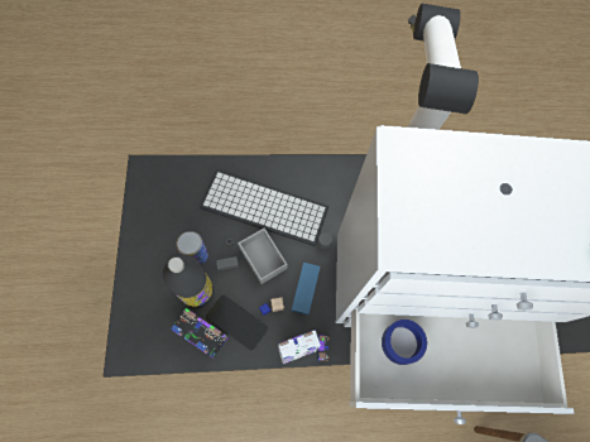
* **the keyboard at (264,207) depth from viewpoint:** 1.43 m.
* **farther object (the tray at (263,255) | the point at (346,149)):** The point at (346,149).
* **the point at (403,375) range from camera:** 1.16 m.
* **the point at (538,171)/the box at (200,332) closer to camera:** The point at (538,171).
* **depth at the point at (361,379):** 1.15 m.
